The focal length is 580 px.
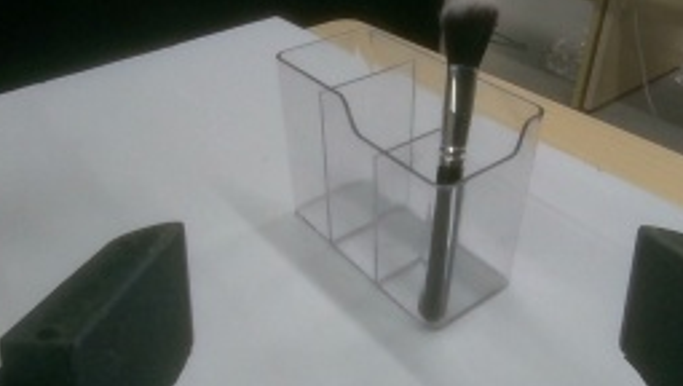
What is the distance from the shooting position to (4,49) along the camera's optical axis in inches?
25.42

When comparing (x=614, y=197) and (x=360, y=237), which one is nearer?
(x=360, y=237)

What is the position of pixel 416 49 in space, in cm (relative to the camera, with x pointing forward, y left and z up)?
(30.4, -3.9, 7.4)

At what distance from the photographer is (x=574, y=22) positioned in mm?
2264

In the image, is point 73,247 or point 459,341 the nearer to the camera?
point 459,341

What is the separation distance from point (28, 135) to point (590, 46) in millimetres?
1707

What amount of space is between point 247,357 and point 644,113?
194.1 centimetres

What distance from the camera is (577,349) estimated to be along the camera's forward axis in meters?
0.27

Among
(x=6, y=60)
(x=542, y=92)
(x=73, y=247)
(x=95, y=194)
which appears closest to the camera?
(x=73, y=247)

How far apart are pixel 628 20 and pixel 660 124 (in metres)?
0.35

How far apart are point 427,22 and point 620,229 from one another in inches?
45.52

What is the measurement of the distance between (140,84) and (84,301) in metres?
0.48

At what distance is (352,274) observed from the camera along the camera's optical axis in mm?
315

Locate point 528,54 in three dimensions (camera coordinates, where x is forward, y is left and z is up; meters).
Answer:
(2.229, -0.719, 0.527)

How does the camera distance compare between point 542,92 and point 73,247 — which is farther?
point 542,92

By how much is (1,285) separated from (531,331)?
27.9 cm

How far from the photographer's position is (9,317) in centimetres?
29.7

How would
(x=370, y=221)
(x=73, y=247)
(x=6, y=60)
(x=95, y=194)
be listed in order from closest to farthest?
(x=370, y=221) < (x=73, y=247) < (x=95, y=194) < (x=6, y=60)

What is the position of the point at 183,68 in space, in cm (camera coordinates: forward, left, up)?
(54.1, 14.4, 11.4)

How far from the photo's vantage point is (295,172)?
1.105ft

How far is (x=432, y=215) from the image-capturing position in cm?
24.1

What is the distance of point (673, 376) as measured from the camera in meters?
0.08

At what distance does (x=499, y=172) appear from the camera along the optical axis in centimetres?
24.3
